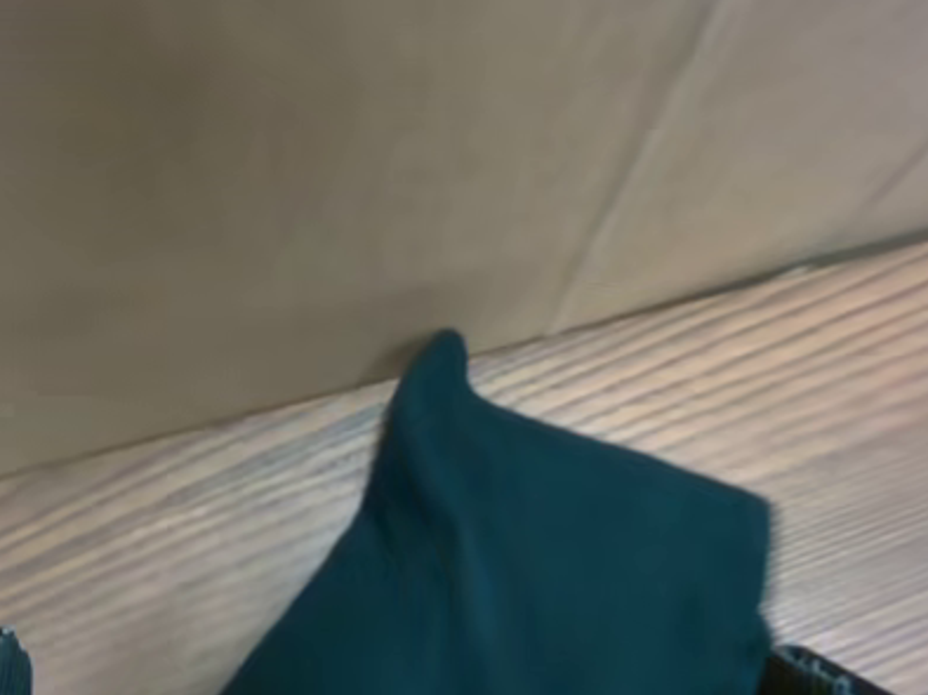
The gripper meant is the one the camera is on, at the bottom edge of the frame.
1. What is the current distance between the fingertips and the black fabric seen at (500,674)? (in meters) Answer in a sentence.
Measured from the fingertips, the black fabric seen at (500,674) is 0.168 meters away.
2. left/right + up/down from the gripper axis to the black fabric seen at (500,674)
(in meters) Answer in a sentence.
The sideways and vertical offset from the gripper's axis to the black fabric seen at (500,674) is 0.035 meters to the right and 0.117 meters down.
